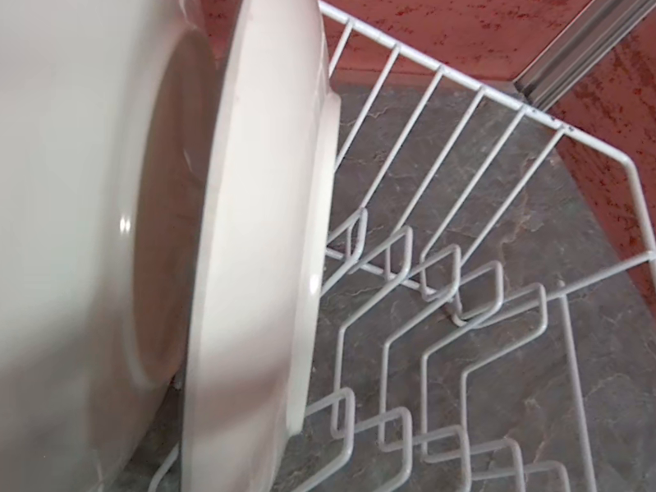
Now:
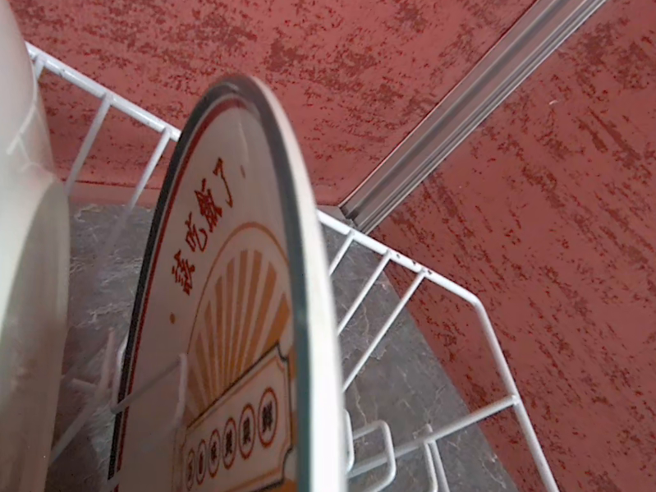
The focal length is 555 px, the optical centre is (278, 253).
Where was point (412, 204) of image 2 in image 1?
[599, 74]
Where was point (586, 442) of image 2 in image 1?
out of view
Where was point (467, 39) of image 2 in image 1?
out of view
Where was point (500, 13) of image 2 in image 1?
out of view
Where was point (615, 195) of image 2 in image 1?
out of view
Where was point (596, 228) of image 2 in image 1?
out of view
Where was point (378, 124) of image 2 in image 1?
out of view
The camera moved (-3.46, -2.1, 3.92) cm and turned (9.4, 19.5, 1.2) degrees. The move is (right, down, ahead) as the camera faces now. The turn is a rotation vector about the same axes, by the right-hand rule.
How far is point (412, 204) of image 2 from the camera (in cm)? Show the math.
Match in image 1: (599, 74)
Lens distortion: small, but non-square pixels can throw off triangulation
Depth by eye ≈ 59.6 cm
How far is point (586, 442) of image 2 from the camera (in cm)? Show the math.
Match in image 1: out of view, so can't triangulate
Depth by eye ≈ 49.1 cm
